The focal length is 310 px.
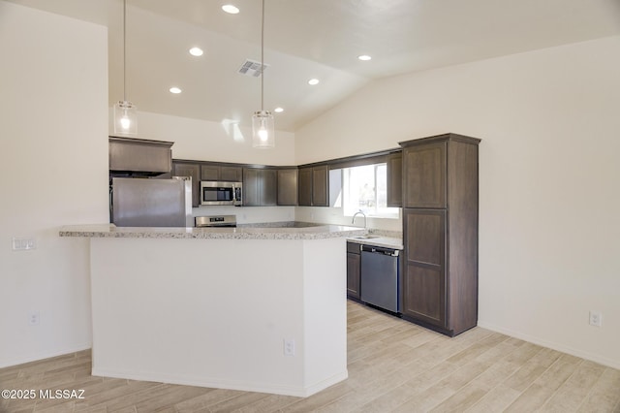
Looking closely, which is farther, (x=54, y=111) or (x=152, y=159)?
(x=152, y=159)

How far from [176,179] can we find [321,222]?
3049 millimetres

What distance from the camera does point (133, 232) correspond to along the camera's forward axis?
2.28 metres

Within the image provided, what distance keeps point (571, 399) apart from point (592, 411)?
13 cm

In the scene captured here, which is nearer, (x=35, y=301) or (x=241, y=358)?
(x=241, y=358)

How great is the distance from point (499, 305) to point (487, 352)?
2.30 feet

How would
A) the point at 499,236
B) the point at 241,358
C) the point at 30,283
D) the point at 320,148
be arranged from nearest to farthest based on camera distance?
the point at 241,358, the point at 30,283, the point at 499,236, the point at 320,148

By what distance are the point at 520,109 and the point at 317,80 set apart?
2.68 metres

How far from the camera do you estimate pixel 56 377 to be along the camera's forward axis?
2594 mm

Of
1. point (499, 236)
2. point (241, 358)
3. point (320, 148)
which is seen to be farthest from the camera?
point (320, 148)

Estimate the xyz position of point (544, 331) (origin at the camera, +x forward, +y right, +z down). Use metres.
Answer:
(3.19, 2.39, 1.26)

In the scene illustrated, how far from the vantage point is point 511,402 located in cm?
228

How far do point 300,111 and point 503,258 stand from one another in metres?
3.95

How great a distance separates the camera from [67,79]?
304 centimetres

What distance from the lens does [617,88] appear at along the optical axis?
2.71 meters

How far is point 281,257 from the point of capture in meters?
2.34

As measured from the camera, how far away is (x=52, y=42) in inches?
117

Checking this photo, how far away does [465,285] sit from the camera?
354cm

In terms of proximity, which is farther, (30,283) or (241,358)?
(30,283)

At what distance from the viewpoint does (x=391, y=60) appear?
375 cm

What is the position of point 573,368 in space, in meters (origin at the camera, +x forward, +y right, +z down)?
(2.75, 2.30, 1.42)

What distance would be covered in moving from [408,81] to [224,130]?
11.1 ft

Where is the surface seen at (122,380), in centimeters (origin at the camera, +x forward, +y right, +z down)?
(252, -151, 140)
